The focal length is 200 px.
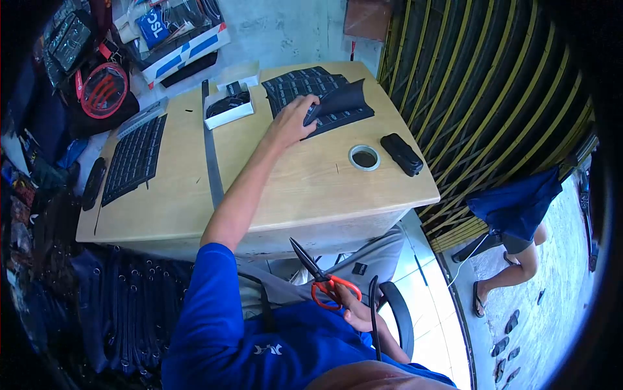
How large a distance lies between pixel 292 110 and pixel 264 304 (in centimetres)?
47.9

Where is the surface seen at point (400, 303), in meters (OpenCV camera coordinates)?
(0.273, 0.289, 0.436)

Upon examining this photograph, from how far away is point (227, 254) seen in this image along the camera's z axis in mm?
282

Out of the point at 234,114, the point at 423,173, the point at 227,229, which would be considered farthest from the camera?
the point at 234,114

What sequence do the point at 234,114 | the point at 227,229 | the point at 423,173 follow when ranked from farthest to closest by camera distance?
1. the point at 234,114
2. the point at 423,173
3. the point at 227,229

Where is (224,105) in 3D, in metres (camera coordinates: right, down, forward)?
(-0.209, -0.253, 0.486)

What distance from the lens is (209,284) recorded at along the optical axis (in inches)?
8.63

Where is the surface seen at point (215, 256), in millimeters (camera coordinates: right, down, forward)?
(-123, 87, 266)

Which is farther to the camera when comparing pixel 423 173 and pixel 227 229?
pixel 423 173

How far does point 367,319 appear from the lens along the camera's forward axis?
321mm

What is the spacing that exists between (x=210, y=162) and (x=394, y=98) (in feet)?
3.166

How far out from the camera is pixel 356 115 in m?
0.450

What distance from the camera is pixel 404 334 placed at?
370 millimetres

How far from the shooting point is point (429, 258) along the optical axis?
3.177 ft

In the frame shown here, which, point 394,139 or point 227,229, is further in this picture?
point 394,139

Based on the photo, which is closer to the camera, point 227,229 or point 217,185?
point 227,229

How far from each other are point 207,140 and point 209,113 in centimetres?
8.9

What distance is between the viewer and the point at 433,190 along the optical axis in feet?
1.152

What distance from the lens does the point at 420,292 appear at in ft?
3.187

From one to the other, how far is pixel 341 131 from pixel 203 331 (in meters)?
0.449

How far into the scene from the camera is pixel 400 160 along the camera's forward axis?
1.236ft

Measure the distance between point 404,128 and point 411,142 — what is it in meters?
0.051

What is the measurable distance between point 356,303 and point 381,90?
0.562m
